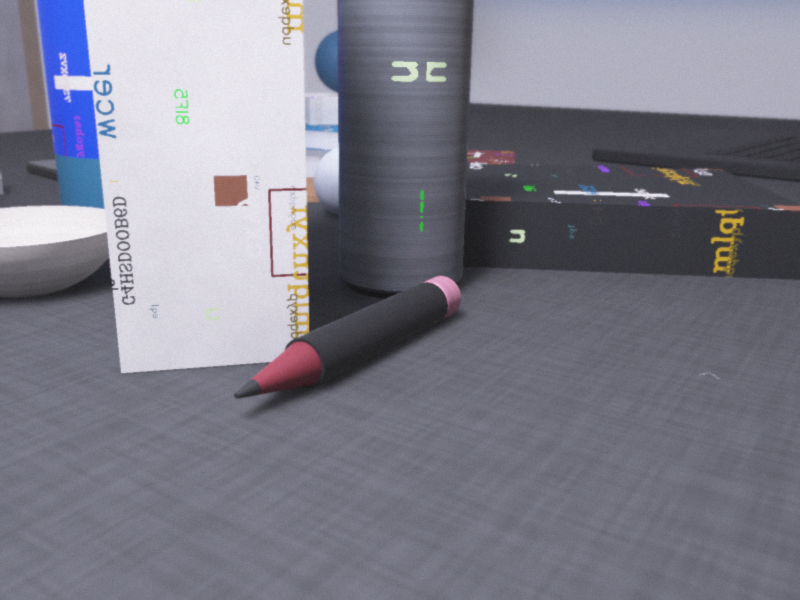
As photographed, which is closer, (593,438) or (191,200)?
(593,438)

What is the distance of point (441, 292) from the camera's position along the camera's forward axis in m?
0.278

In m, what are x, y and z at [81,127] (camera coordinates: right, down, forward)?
(-0.168, -0.091, 0.405)

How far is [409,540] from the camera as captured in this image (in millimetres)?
156

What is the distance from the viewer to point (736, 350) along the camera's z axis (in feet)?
0.863

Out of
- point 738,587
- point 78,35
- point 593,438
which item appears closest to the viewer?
point 738,587

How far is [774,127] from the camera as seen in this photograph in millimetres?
1198

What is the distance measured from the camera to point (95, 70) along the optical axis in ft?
0.680

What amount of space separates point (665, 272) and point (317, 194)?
20.7 cm

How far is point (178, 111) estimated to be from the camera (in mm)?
215

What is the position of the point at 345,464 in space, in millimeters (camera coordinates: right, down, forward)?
(-13, 40, 185)

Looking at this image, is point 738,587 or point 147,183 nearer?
point 738,587

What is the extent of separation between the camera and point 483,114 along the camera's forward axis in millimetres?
1374

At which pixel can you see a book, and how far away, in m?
(628, 221), 0.350 m

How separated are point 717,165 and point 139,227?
59.0cm

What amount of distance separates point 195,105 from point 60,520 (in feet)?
0.380

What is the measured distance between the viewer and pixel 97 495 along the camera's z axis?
0.559ft

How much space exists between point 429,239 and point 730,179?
0.220m
